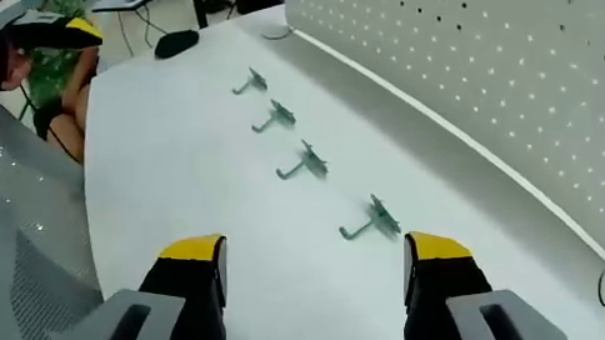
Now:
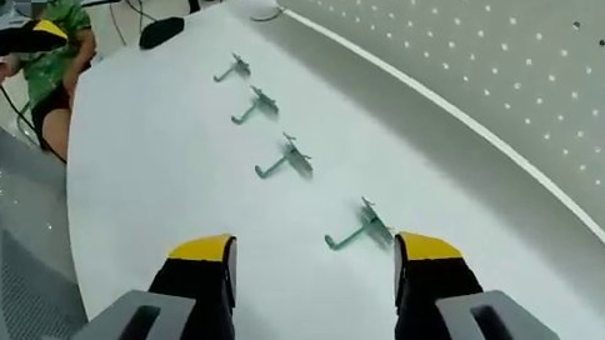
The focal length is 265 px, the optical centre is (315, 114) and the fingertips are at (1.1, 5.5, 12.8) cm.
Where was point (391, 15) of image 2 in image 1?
[396, 41]
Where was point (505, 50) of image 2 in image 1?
[492, 74]
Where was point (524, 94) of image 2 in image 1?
[509, 110]
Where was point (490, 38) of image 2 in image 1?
[480, 63]
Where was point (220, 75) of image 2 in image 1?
[239, 88]
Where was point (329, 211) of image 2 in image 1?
[342, 208]
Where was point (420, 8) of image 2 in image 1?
[421, 35]
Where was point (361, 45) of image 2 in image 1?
[368, 67]
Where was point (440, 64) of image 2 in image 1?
[437, 85]
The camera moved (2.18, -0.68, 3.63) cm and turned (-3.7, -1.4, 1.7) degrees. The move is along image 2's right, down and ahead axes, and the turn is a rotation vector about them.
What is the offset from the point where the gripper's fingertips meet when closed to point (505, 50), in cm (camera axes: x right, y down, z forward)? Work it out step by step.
Same point in image 1: (492, 74)
Lens distortion: too large to triangulate
Depth by eye: about 17.9 cm
Right of the camera: about 16.3 cm
Down from the camera: about -5.5 cm
Offset = (right, down, depth) - fingertips = (16.3, -5.5, 17.9) - (1.1, 5.5, 12.8) = (15.2, -11.0, 5.1) cm
Is that point where the fingertips would close? no
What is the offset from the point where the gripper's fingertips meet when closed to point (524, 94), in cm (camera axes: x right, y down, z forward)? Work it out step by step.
Same point in image 1: (509, 110)
Lens distortion: too large to triangulate
Depth by eye: about 17.9 cm
Right of the camera: about 18.4 cm
Down from the camera: about -1.8 cm
Offset = (right, down, depth) - fingertips = (18.4, -1.8, 17.9) - (1.1, 5.5, 12.8) = (17.3, -7.3, 5.1) cm
Is that point where the fingertips would close? no
